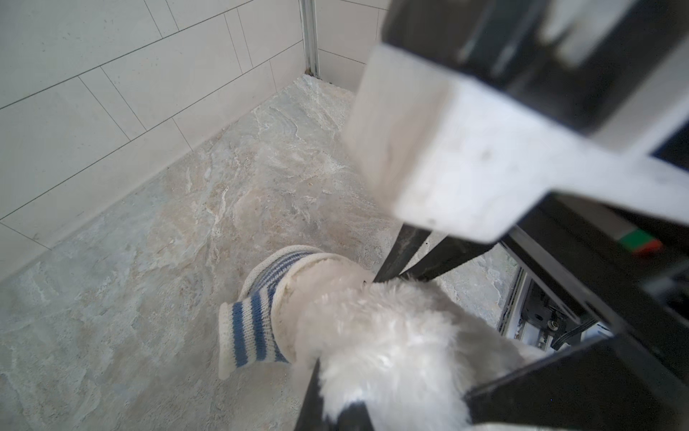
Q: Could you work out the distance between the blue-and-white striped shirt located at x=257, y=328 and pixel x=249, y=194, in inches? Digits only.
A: 15.0
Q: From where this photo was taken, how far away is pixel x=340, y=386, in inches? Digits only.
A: 2.9
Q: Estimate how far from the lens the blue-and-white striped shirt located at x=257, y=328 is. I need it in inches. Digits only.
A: 7.0
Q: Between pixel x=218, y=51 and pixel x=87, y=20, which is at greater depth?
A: pixel x=218, y=51
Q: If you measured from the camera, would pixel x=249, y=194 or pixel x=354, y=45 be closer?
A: pixel x=249, y=194
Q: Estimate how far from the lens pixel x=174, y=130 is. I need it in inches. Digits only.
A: 22.2
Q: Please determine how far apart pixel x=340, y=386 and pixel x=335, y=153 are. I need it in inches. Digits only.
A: 21.3
